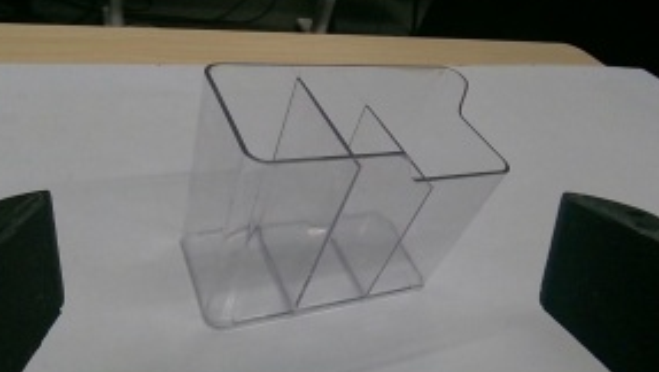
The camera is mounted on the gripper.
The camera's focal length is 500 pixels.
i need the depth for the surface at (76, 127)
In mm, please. 292 mm.
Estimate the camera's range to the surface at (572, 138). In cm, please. 47 cm.
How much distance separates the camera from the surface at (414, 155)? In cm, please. 28 cm.
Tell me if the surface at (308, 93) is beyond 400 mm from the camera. No.
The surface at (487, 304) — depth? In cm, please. 29 cm.
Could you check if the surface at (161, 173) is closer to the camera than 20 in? Yes.
